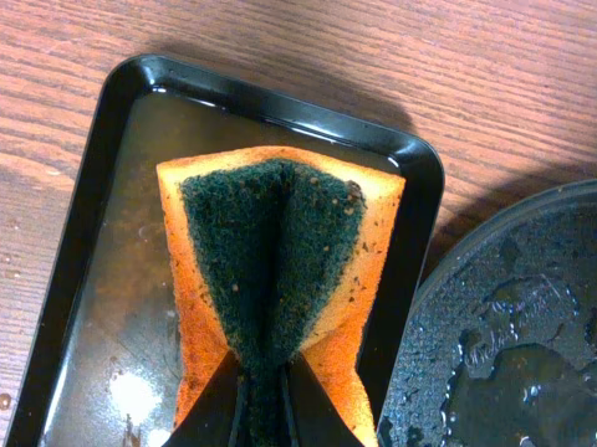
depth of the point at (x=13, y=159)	22 centimetres
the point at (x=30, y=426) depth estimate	20 centimetres
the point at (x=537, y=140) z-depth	29 centimetres
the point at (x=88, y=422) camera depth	22 centimetres
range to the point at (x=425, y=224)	23 centimetres
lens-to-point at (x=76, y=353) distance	22 centimetres
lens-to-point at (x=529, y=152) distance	28 centimetres
